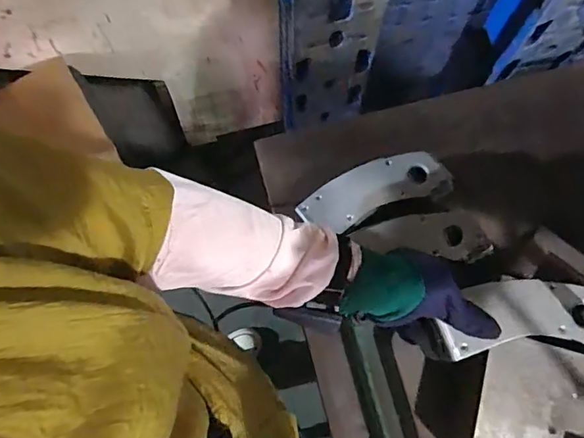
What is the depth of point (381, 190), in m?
0.580
